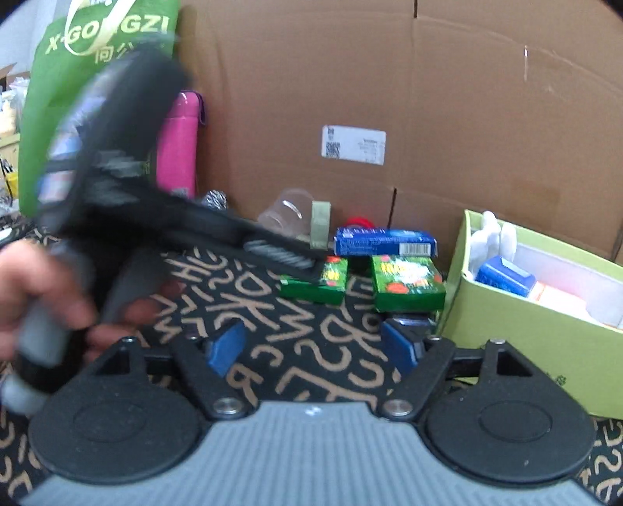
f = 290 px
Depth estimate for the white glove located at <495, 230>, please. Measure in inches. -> 9.5 in
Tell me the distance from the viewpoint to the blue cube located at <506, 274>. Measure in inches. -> 8.5 in
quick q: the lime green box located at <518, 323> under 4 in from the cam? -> no
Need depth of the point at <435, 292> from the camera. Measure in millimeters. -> 219 mm
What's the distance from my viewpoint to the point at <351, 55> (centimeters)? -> 28.3 cm
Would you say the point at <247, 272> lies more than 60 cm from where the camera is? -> no
